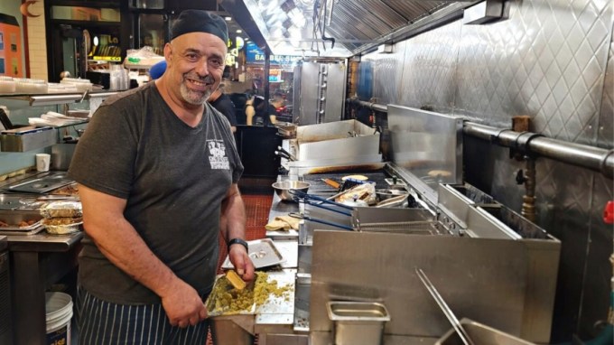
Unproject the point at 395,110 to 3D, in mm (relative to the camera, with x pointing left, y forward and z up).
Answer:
(-728, 3914, 512)

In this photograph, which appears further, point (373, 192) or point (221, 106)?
point (221, 106)

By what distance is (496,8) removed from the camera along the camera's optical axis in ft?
7.06

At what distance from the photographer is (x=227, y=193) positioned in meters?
2.07

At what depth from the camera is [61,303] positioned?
9.47 feet

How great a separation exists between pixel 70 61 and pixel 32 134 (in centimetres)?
559

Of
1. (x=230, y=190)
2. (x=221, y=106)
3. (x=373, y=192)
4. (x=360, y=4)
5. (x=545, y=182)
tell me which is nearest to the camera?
(x=545, y=182)

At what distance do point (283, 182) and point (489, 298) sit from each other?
2.29m

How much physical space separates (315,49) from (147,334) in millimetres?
6160

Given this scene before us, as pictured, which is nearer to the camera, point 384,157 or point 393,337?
point 393,337

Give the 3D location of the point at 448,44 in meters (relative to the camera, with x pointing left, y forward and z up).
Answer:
(-0.90, 3.01, 0.81)

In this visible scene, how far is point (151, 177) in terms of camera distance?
1.63 metres

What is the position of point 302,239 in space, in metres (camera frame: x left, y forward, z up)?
(0.02, 2.33, -0.33)

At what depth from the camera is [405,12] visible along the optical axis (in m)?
3.56

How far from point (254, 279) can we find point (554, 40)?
58.8 inches

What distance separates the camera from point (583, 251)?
4.98 ft

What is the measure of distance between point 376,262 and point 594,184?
0.71m

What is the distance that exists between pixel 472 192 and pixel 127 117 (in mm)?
1605

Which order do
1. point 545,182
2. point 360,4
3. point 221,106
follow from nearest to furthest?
point 545,182, point 360,4, point 221,106

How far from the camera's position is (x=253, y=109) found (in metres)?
8.65

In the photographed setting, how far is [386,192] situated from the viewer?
327 cm

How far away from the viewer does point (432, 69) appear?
3328 millimetres

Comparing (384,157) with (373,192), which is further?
(384,157)
